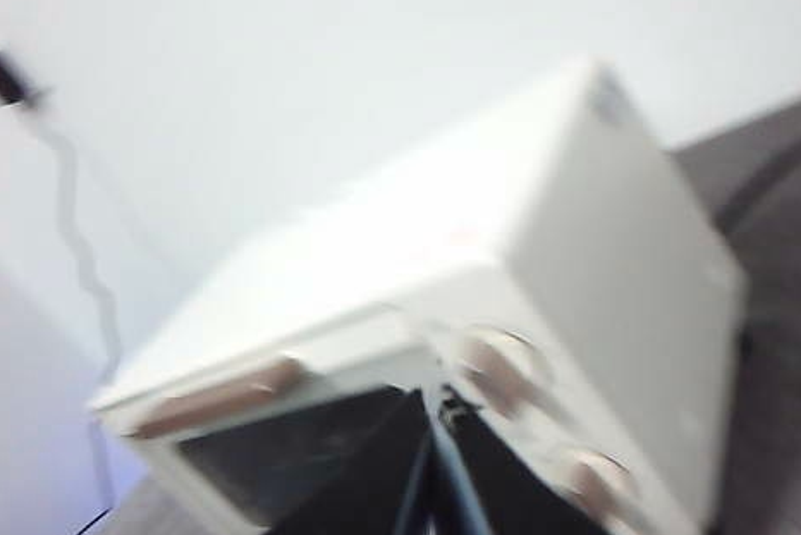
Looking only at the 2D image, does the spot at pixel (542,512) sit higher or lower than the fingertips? The spot at pixel (542,512) is lower in the 2D image.
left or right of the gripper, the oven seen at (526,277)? That's right.
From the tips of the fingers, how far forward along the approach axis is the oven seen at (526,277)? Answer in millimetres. The oven seen at (526,277): 179 mm.
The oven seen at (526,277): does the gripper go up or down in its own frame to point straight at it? You'd move down.
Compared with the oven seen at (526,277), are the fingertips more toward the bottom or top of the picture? The fingertips are nearer the bottom of the picture than the oven seen at (526,277).
